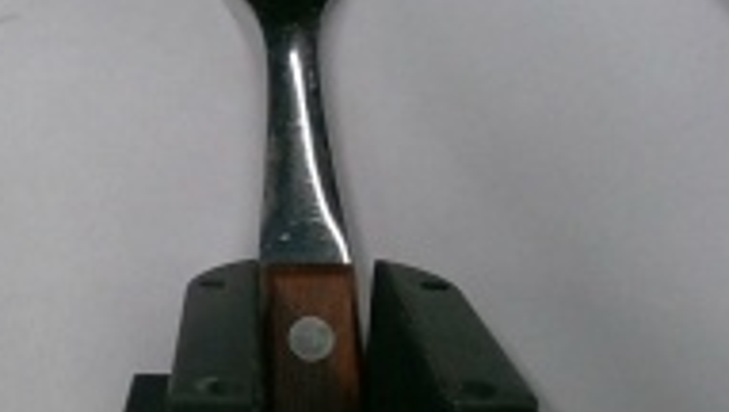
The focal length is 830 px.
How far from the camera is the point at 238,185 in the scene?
120mm

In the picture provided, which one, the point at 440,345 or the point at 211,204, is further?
the point at 211,204

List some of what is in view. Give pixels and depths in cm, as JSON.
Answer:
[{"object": "handle", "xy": [311, 383], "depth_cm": 8.6}]

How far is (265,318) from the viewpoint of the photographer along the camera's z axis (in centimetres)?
8.9

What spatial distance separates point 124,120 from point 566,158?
0.065 metres

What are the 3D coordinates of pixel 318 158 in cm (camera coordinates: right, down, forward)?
(-0.7, -0.6, 11.6)

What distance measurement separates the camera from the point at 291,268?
0.091 metres

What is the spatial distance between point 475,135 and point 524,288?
24 millimetres

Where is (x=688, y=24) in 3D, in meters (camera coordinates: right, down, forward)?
(0.048, -0.027, 0.136)

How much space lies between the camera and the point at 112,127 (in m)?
0.121

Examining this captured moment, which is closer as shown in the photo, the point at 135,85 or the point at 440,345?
the point at 440,345

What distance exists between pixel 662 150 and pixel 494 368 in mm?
65

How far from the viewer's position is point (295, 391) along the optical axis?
0.282 ft

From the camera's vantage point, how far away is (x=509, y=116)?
0.128 m

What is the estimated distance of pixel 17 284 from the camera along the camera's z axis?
0.363ft

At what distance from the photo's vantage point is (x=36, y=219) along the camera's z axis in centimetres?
11.5
